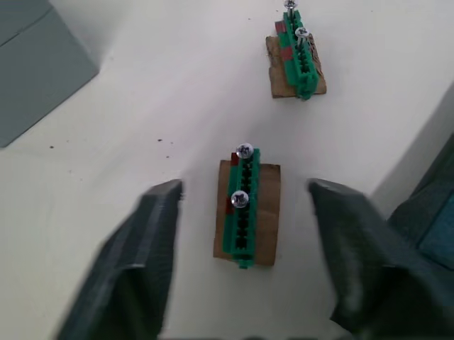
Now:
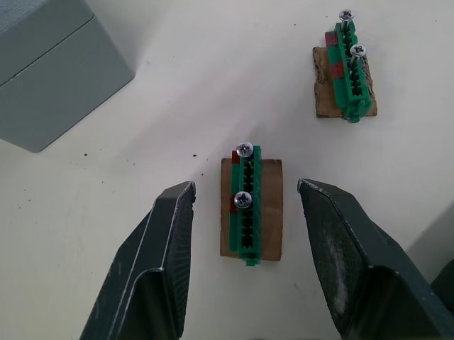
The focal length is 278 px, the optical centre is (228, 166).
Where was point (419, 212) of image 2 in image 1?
[369, 176]
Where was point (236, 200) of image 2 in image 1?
moved
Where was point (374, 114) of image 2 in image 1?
[324, 92]
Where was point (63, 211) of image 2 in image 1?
[30, 203]
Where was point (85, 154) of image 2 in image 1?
[52, 148]
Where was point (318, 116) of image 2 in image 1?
[273, 97]
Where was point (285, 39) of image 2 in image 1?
[241, 31]
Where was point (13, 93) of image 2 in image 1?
out of view
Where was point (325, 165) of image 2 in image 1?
[282, 140]
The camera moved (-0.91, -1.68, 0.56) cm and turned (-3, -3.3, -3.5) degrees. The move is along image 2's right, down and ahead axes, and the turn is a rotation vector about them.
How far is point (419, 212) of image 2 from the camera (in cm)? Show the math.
Same point in image 1: (369, 176)
Lens distortion: small
Corrected for the turn = (369, 176) rotated by (3, 3.3, 3.5) degrees = (389, 171)
Parallax in y = 171 - 212 = -41 px
Pixels from centre = 171 - 166 = 5 px
Depth = (focal length * move down - pixels from centre * move ahead) / parallax = (278 * (-1.68) - 5 * 0.56) / (-41) = (-467.04 - 2.8) / (-41) = -469.84 / (-41) = 11.5 cm
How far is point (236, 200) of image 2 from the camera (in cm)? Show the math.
Same point in image 1: it moved, so can't triangulate
Estimated depth ~ 10.5 cm
